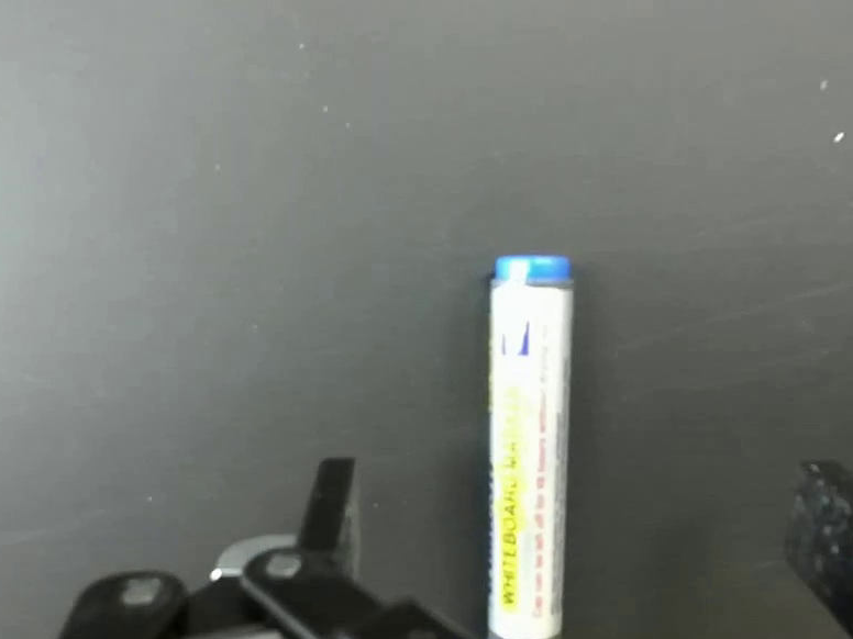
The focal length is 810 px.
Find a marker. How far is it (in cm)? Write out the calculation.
Pixel: (529, 355)
Endpoints: (491, 464), (565, 466)
Size in pixels = sqrt((565 - 491)**2 + (466 - 464)**2) = 74 px
True size ~ 1.7 cm
Depth = focal length * true size / size in pixels = 810 * 1.7 / 74 = 18.6 cm
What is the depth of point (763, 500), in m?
0.21
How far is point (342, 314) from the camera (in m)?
0.19
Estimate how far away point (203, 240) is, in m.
0.19
